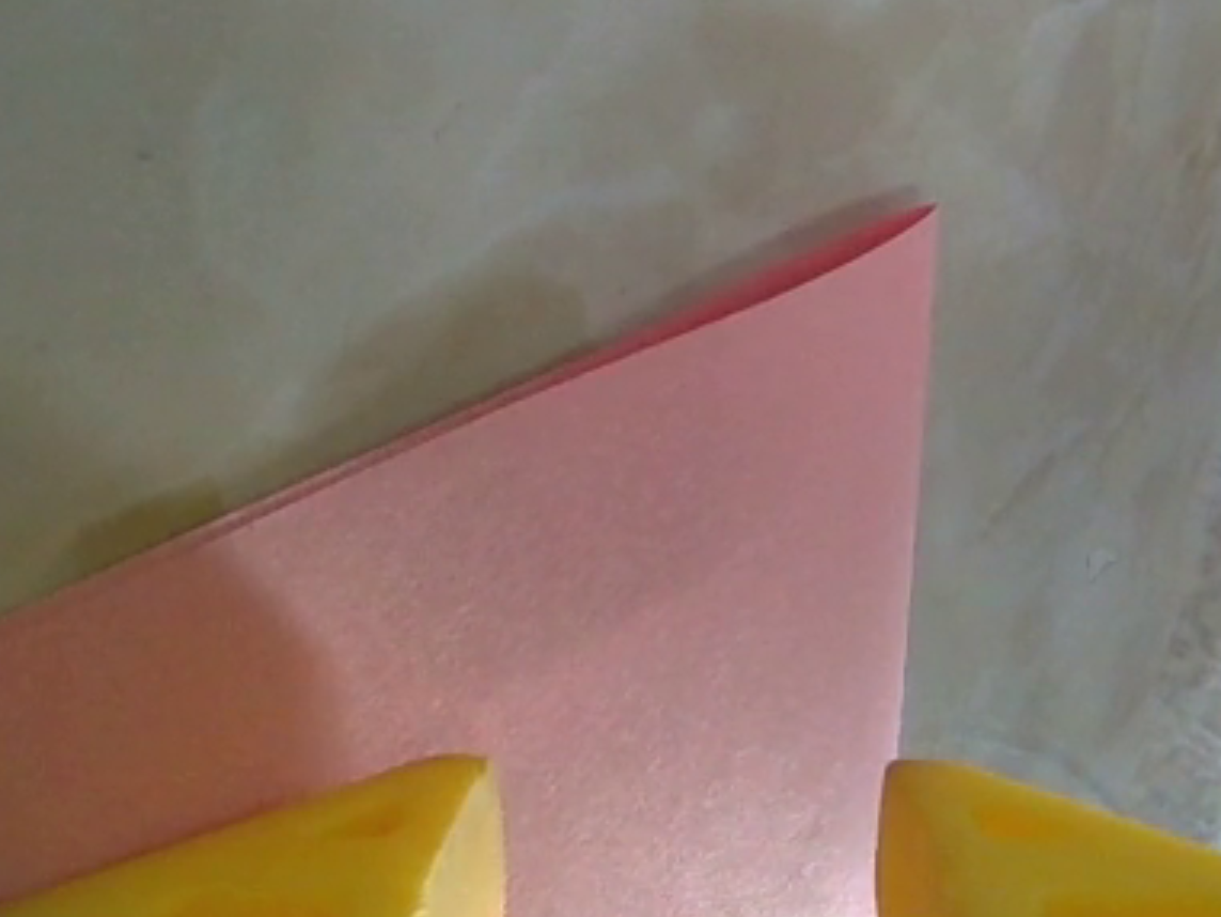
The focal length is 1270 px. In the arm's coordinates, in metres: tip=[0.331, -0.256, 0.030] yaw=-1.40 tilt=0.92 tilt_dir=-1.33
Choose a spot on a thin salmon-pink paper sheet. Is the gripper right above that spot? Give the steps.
Thin salmon-pink paper sheet: at (623, 581)
Spot straight below the gripper: (541, 738)
Offset right in the image ≈ 0.010 m
Offset up in the image ≈ 0.009 m
Image right, in the arm's axes = (cos(yaw), sin(yaw)) = (cos(-1.40), sin(-1.40)) = (0.170, -0.985)
Image up, in the arm's axes = (-sin(yaw), cos(yaw)) = (0.985, 0.170)
Move = offset right * image right + offset up * image up = 0.010 * (0.170, -0.985) + 0.009 * (0.985, 0.170) = (0.011, -0.008) m
Goal = tip + move = (0.331, -0.256) + (0.011, -0.008) = (0.342, -0.264) m
Distance to move = sqrt(0.011^2 + (-0.008)^2) = 0.014 m
Lined up (within 0.02 m)? 0.014 < 0.02, so yes
